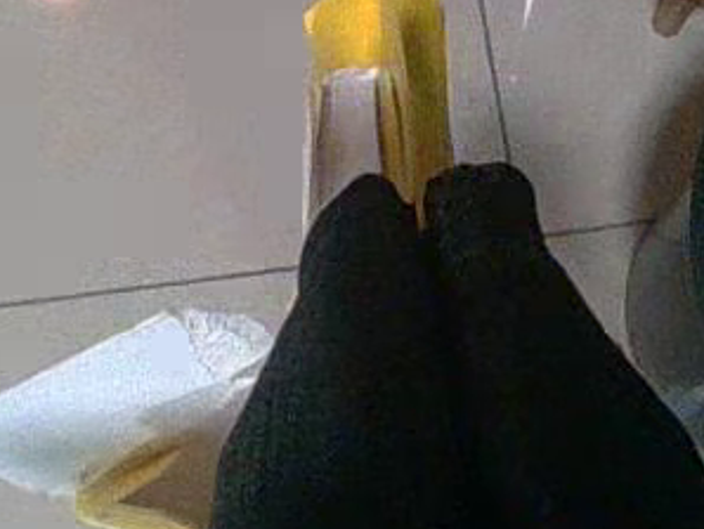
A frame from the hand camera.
distance the yellow packet located at 383,53 to point 608,187 = 60cm.
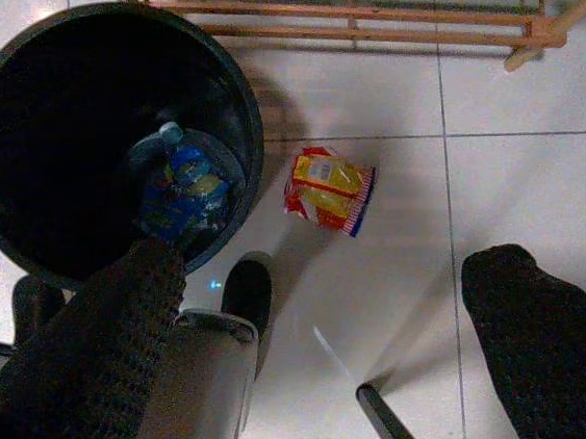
distance the blue bottle located at 183,185 to point 294,120 = 19cm.
